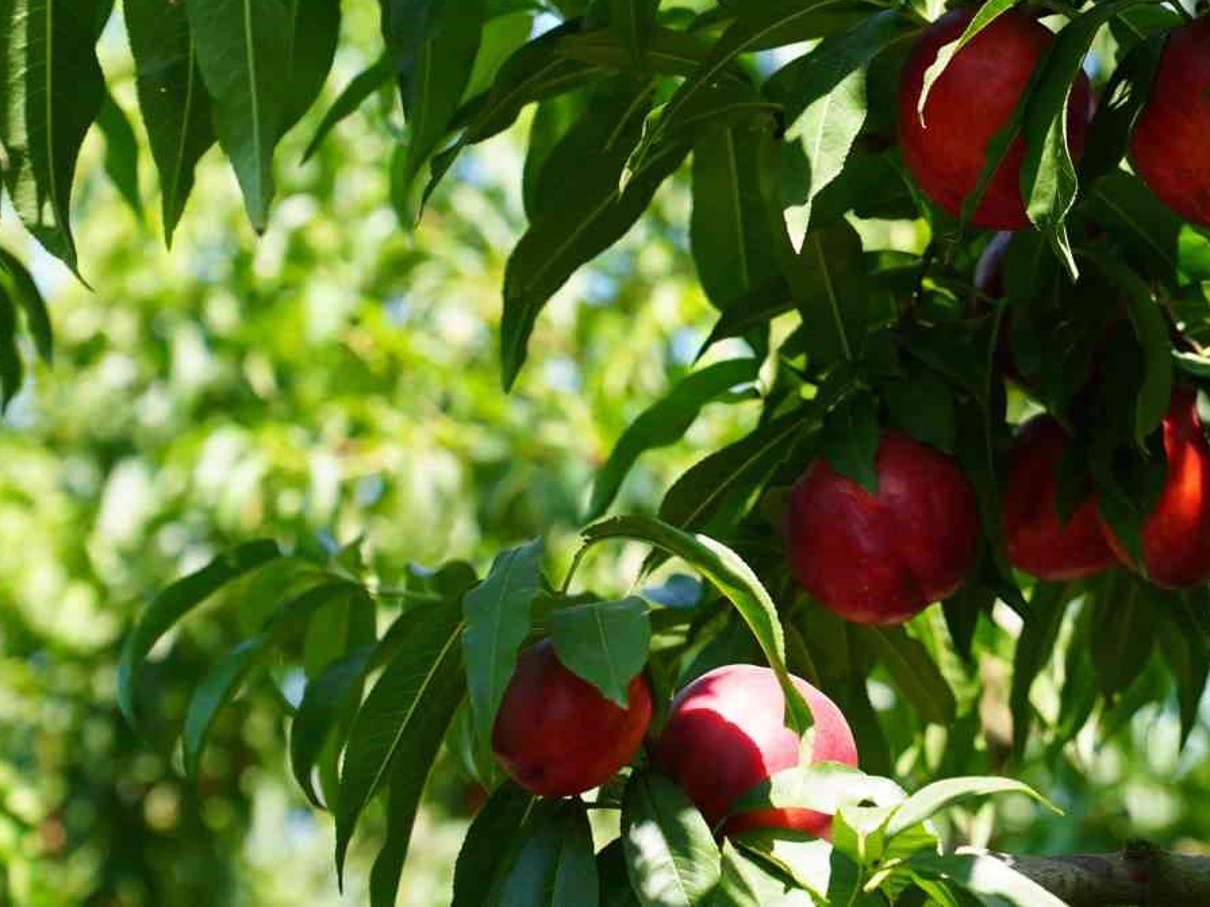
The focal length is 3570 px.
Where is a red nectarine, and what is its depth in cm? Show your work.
Position in the image: (979, 112)
Opposite edges: (971, 222), (1001, 15)
Apparent size = √((1001 − 971)² + (222 − 15)²) = 209 px
Physical size ≈ 6.9 cm
Depth = focal length × physical size / apparent size = 3570 × 6.9 / 209 = 117.9 cm
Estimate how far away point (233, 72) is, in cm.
101.7
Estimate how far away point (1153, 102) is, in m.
1.160
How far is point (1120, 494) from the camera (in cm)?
126.9
